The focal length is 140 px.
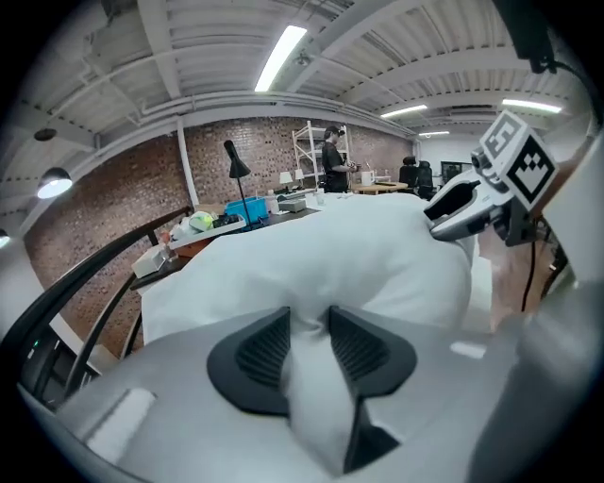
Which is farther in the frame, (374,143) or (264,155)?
(374,143)

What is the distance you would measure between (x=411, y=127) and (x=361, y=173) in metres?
5.357

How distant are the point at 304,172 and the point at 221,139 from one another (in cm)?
179.8

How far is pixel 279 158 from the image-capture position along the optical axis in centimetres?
268.0

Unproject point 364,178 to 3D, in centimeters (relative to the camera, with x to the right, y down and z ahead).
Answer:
(86.9, -88.3, 194.4)

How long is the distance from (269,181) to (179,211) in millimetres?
1700

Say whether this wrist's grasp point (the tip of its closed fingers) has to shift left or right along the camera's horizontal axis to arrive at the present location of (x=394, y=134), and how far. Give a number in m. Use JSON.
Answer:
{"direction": "right", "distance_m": 3.310}

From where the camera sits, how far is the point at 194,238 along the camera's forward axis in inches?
21.52

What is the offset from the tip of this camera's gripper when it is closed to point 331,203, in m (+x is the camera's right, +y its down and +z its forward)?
(0.199, -0.335, 1.011)

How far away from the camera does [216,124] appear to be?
1.907 m

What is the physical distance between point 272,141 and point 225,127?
3.072 feet

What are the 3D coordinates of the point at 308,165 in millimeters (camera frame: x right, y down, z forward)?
(47, -1632, 3001)

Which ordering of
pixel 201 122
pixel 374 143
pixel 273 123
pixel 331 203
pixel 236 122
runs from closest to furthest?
1. pixel 331 203
2. pixel 201 122
3. pixel 236 122
4. pixel 273 123
5. pixel 374 143

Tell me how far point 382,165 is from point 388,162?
42.2 cm

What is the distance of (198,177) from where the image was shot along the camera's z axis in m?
2.052

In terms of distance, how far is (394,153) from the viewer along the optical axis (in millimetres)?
4459

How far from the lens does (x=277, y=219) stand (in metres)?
0.941

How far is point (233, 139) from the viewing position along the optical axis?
214.6 cm

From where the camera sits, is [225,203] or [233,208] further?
[225,203]

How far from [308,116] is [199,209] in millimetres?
3190

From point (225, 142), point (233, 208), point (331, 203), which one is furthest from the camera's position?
point (331, 203)

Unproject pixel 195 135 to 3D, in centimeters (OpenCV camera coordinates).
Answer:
(-192.1, -179.9, 179.9)

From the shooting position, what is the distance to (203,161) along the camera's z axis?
2015mm

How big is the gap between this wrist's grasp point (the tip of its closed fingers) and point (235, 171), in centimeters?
82.4

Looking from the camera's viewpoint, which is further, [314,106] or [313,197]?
[314,106]

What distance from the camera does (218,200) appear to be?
2.331m
